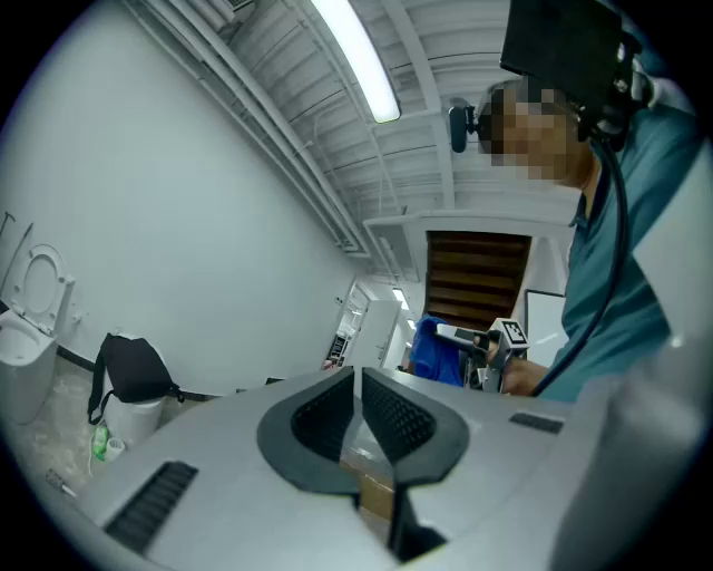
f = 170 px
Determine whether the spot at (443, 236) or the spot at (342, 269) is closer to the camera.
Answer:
Of the spot at (443, 236) and the spot at (342, 269), the lower depth value goes to the spot at (443, 236).
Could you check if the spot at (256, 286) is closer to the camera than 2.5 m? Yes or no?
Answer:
yes
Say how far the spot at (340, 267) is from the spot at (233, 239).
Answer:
In the real scene, the spot at (340, 267) and the spot at (233, 239) are separated by 1.7 m, point to point.
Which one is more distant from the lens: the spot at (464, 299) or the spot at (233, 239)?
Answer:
Of the spot at (464, 299) and the spot at (233, 239), the camera is farther from the spot at (464, 299).
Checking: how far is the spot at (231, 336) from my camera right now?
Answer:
The spot at (231, 336) lies at roughly 1.4 m from the camera.
